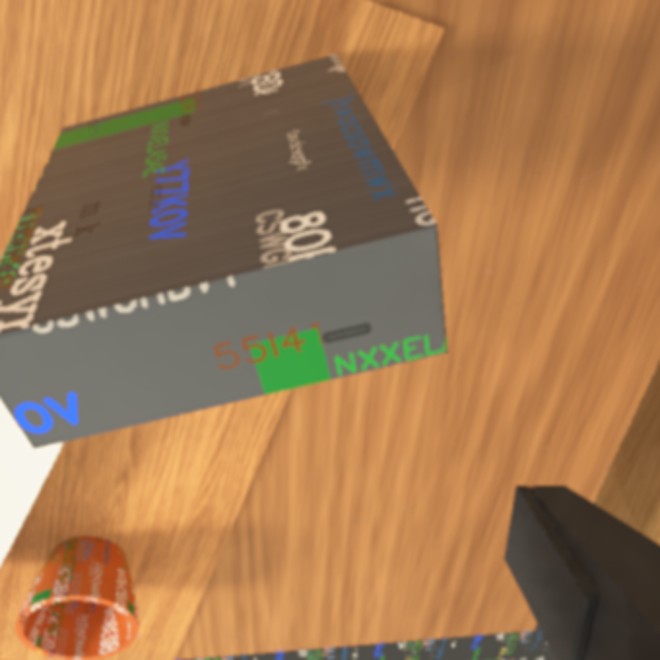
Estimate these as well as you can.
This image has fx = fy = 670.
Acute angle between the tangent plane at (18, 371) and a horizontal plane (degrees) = 0
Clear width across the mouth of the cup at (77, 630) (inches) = 2.4
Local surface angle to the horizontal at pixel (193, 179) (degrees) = 90
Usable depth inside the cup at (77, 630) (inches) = 1.8
